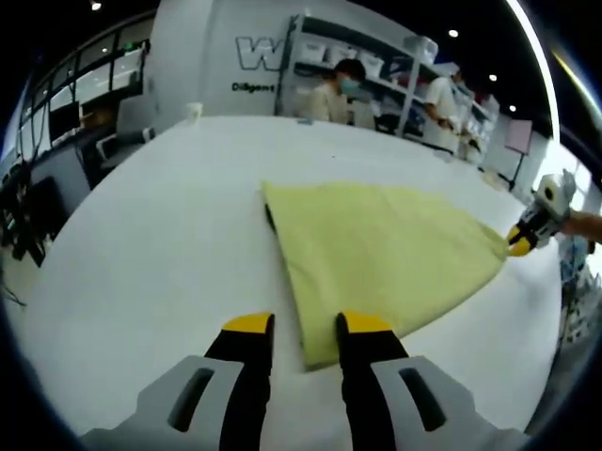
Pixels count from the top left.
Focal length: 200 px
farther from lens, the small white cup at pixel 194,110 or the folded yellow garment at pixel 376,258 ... The small white cup.
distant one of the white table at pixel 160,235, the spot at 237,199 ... The spot at 237,199.
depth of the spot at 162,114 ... 1556 millimetres.
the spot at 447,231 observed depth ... 243 millimetres.
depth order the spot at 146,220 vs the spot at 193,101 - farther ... The spot at 193,101.
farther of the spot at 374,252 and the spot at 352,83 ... The spot at 352,83.
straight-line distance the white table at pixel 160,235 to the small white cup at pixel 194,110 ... 622 millimetres.
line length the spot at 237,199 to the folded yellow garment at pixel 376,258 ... 171 millimetres.
